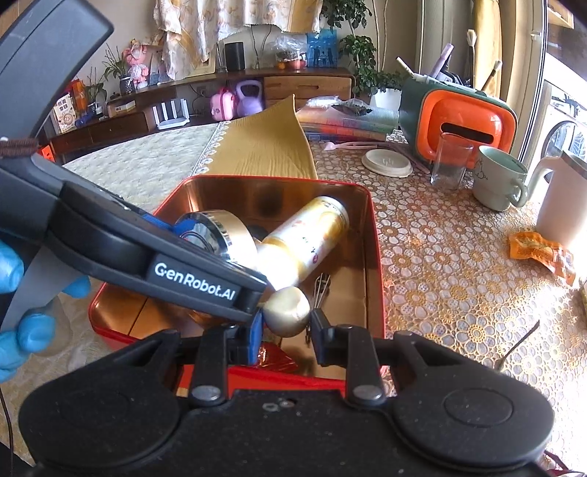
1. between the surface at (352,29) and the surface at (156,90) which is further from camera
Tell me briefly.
I'd go with the surface at (156,90).
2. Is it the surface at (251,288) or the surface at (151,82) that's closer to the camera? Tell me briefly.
The surface at (251,288) is closer to the camera.
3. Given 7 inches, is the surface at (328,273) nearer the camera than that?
no
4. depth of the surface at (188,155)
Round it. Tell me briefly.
Roughly 18 inches from the viewpoint.
